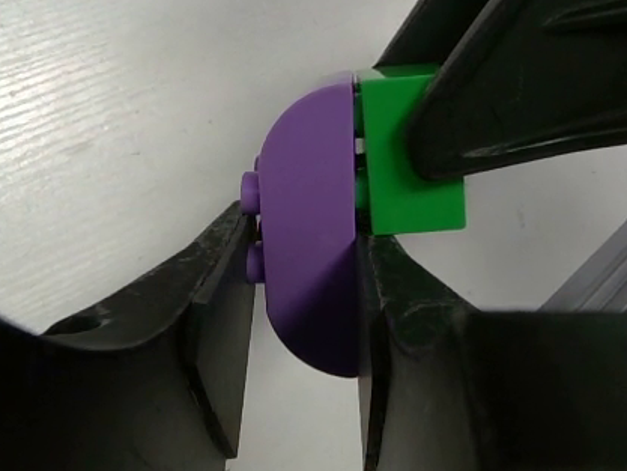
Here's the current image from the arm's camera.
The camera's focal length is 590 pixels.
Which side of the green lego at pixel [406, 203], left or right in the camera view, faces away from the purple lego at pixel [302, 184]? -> Right
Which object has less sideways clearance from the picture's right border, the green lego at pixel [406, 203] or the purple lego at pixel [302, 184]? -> The green lego
